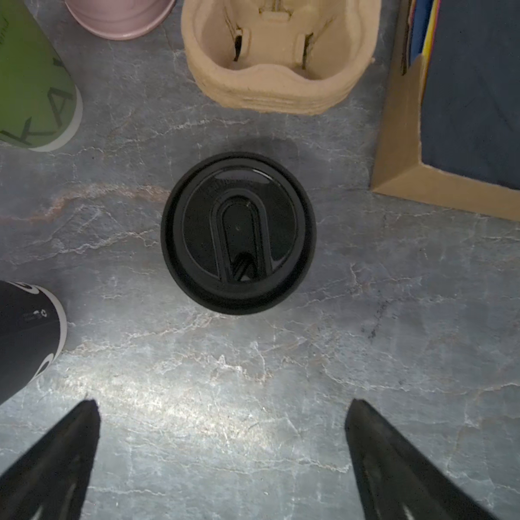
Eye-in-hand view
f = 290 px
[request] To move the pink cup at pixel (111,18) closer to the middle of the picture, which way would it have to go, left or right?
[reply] Right.
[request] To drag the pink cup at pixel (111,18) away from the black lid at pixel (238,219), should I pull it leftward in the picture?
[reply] Yes.
